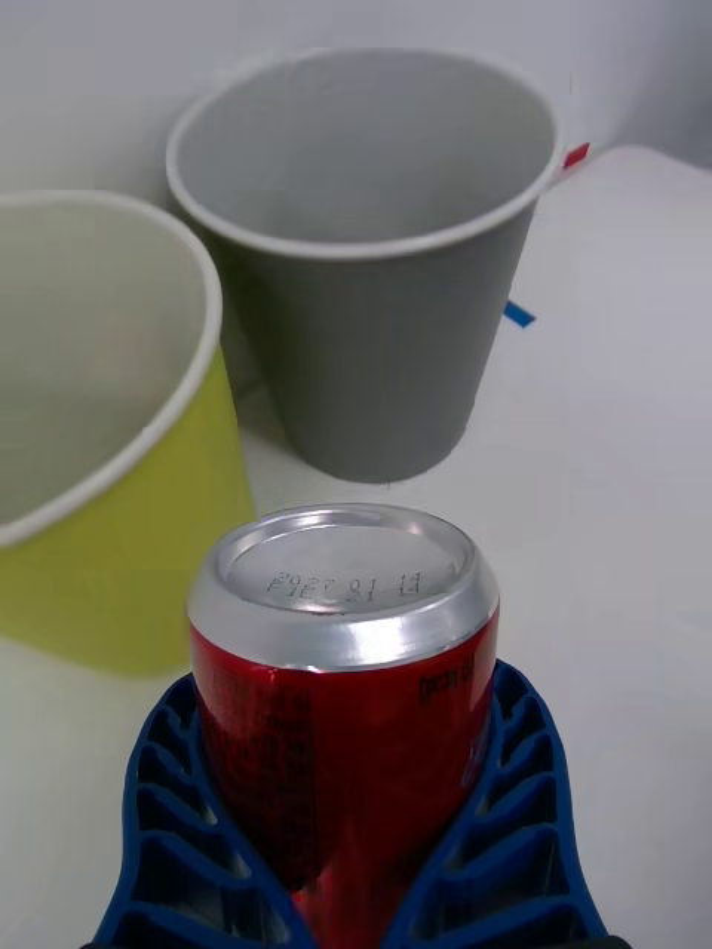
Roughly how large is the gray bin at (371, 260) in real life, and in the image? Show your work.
True span: about 23.9 cm
Edge pixels: (275, 405), (399, 49)
Span in the image = sqrt((399 - 275)^2 + (405 - 49)^2) = 377 px
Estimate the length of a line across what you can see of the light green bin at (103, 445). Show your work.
True span: about 27.6 cm
Edge pixels: (126, 197), (126, 675)
Span in the image = 675 - 197 = 478 px
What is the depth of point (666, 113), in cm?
72.1
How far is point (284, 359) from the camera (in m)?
0.346
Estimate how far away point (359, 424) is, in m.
0.383
